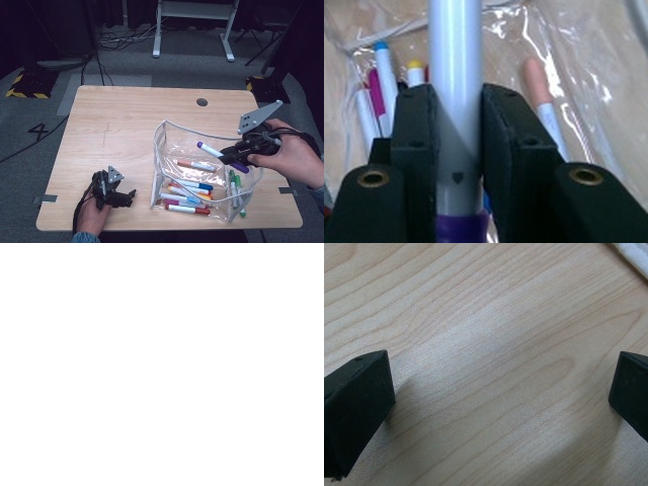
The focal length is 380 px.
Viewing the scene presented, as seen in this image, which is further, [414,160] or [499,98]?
[499,98]

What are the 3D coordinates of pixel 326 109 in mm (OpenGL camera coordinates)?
(-150, 11, -341)

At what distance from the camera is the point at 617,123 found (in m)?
0.37

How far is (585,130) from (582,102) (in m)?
0.03

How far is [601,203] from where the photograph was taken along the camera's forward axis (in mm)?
69

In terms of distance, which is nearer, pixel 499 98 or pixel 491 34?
pixel 499 98

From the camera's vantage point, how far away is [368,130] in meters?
0.33

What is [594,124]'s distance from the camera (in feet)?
1.19

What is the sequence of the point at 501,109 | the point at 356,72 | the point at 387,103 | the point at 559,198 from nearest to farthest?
the point at 559,198 → the point at 501,109 → the point at 387,103 → the point at 356,72

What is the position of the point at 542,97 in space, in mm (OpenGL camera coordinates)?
(48, 23, -353)

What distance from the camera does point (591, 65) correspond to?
376 millimetres

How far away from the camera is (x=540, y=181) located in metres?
0.08

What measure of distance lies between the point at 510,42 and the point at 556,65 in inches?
1.88

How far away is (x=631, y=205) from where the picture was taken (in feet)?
0.23

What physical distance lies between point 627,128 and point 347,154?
0.25 meters

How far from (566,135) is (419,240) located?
0.955 feet

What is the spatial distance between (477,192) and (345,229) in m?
0.06

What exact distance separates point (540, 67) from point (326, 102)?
8.01 inches

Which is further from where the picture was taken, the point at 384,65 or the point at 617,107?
the point at 617,107

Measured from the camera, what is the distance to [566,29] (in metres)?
0.38

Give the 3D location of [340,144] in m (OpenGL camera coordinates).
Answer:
(-0.133, -0.021, -0.336)

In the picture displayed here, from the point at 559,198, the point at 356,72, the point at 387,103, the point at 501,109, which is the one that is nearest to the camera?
the point at 559,198

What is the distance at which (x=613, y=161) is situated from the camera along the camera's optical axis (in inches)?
14.11
